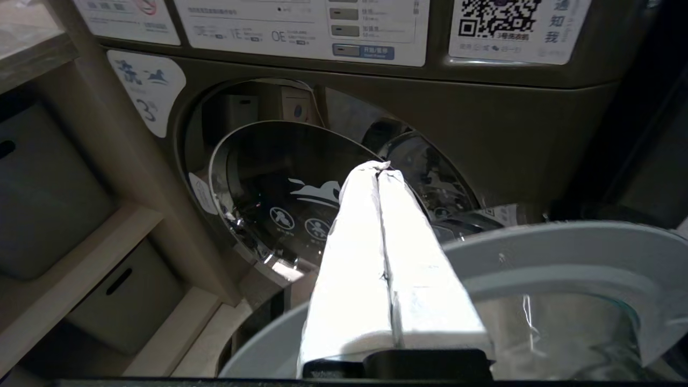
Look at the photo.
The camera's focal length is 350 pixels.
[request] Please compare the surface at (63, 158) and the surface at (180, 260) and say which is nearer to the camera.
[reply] The surface at (63, 158).
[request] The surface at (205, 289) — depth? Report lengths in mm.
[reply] 1185 mm.
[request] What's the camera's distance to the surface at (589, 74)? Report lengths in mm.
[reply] 284 mm.
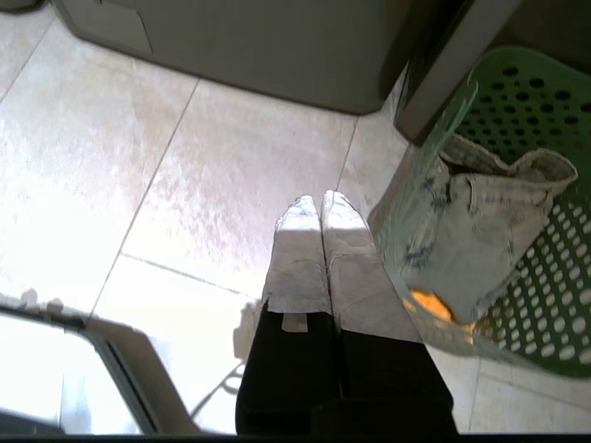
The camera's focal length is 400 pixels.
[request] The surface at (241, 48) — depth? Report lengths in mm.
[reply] 719 mm.
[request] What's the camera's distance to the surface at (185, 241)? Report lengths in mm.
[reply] 734 mm.
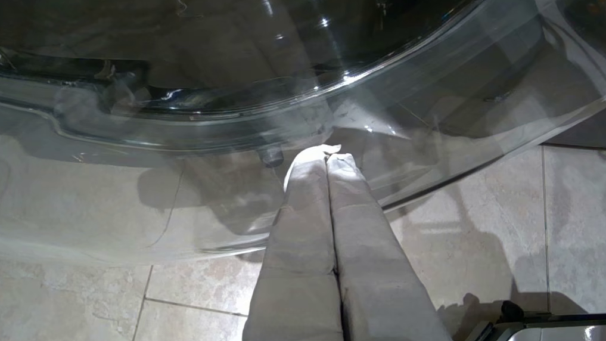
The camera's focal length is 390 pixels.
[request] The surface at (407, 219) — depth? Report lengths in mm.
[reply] 718 mm.
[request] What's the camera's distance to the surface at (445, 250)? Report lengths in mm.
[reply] 701 mm.
